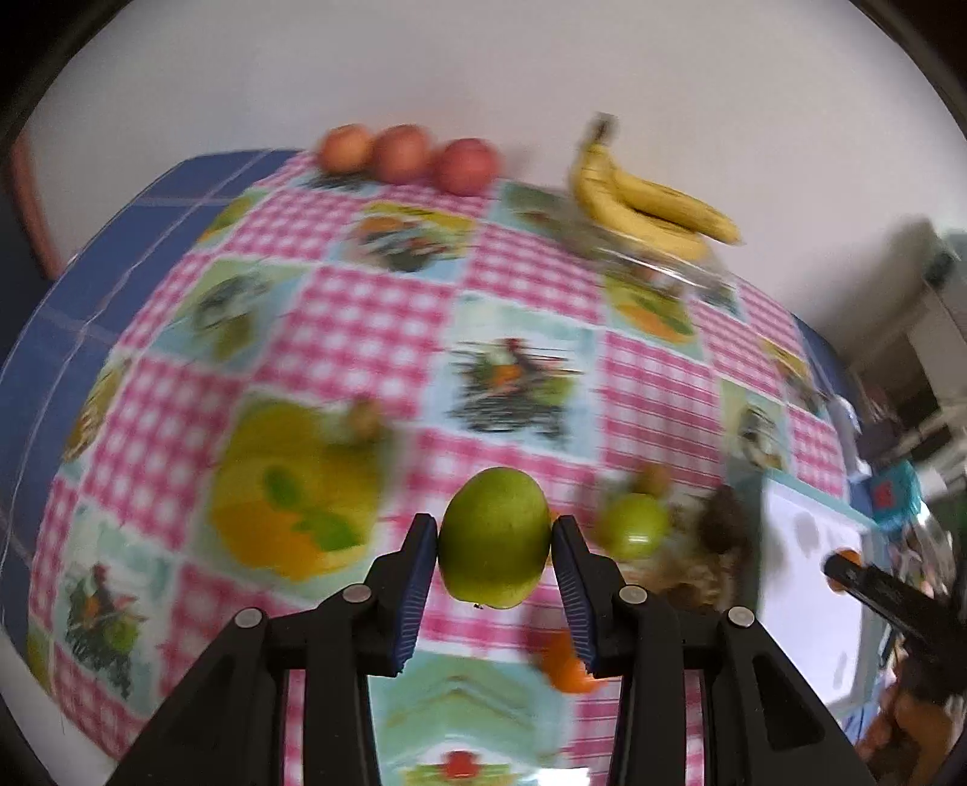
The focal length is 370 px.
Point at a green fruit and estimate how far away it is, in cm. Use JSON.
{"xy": [495, 530], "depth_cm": 10.1}
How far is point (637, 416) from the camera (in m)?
0.263
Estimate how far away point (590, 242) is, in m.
0.315
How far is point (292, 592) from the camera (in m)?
0.161
